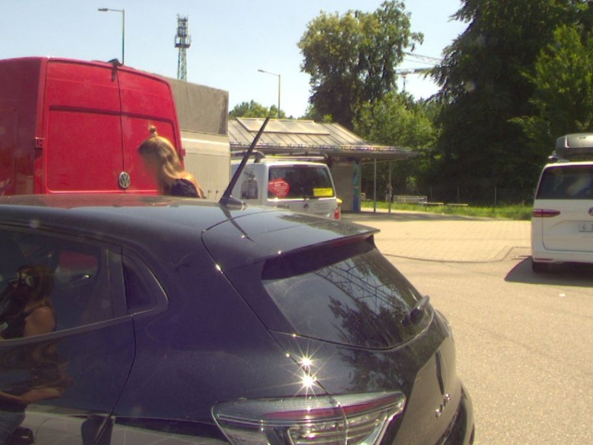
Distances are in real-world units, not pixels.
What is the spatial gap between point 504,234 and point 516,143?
3406 centimetres

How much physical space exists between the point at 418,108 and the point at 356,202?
3936cm

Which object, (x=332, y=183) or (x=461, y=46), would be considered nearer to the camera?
(x=332, y=183)

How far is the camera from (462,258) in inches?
560

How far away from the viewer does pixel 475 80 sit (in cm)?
5869

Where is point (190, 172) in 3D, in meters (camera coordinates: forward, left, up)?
(3.61, 0.61, 0.28)

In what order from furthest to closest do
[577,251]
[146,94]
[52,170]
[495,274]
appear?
[495,274] → [577,251] → [146,94] → [52,170]

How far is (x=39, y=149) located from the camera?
4.69 meters

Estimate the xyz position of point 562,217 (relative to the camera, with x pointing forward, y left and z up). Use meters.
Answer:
(10.71, -4.20, 0.09)

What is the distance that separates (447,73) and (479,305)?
160ft

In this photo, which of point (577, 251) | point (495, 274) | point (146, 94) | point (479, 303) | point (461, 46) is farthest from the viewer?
point (461, 46)

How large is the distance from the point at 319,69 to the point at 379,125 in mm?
15147

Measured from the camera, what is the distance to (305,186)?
12565 millimetres

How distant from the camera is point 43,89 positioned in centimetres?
475

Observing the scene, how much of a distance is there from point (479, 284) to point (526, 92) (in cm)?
4724

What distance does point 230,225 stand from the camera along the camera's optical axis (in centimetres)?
188

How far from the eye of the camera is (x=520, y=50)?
53.3 metres

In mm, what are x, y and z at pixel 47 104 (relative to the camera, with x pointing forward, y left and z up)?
(4769, 1945, 882)

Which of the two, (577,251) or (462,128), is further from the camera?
(462,128)

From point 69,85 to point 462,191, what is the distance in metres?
55.2

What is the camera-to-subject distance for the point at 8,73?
4901 millimetres

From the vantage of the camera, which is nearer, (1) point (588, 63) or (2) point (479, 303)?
(2) point (479, 303)

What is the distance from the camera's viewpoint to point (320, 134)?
102 feet
